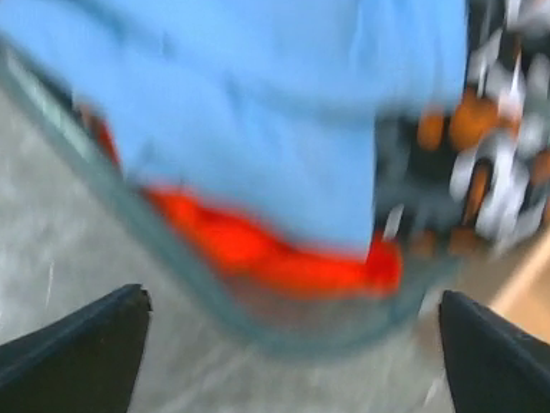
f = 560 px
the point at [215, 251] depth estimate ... 28.8 cm
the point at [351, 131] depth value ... 26.9 cm
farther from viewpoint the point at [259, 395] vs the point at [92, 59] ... the point at [259, 395]
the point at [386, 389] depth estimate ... 39.3 cm
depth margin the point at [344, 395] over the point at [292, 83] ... 14.1 cm
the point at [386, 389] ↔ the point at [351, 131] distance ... 21.3 cm
